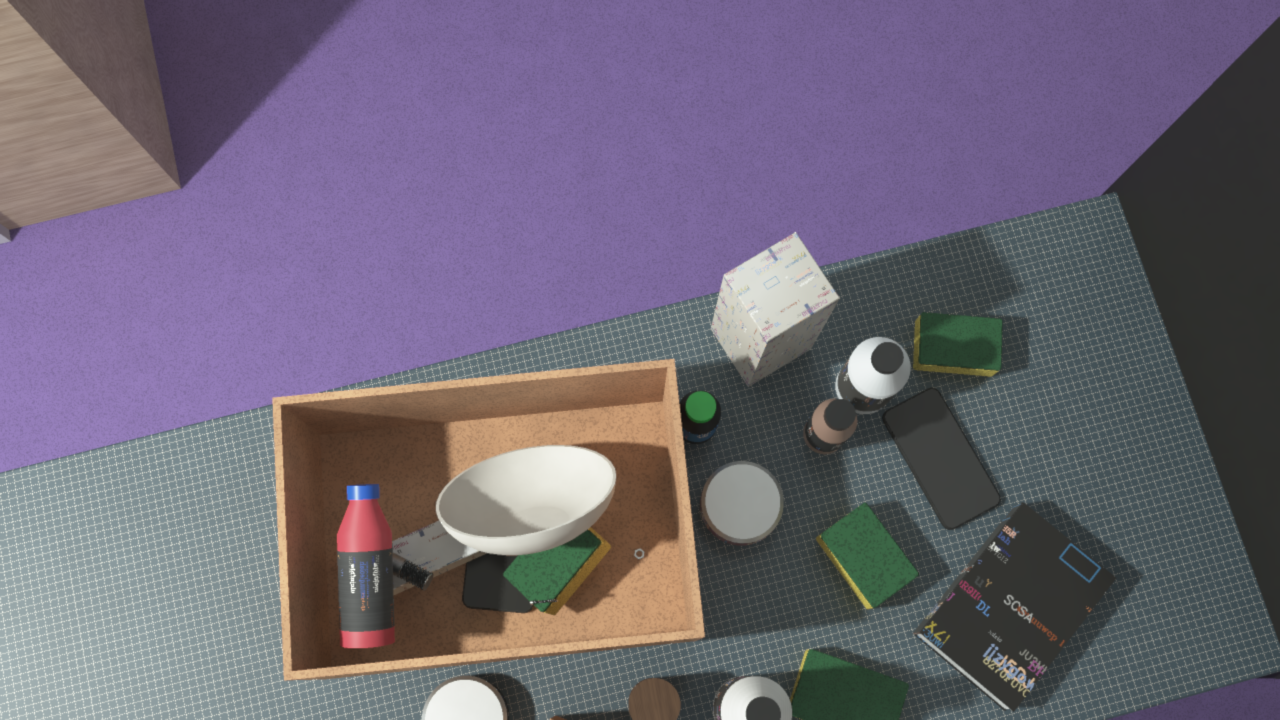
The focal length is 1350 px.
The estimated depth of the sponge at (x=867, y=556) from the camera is 1.37 m.
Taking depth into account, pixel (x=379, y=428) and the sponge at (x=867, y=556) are 0.53 m apart.
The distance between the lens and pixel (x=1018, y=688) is 1.34 m.
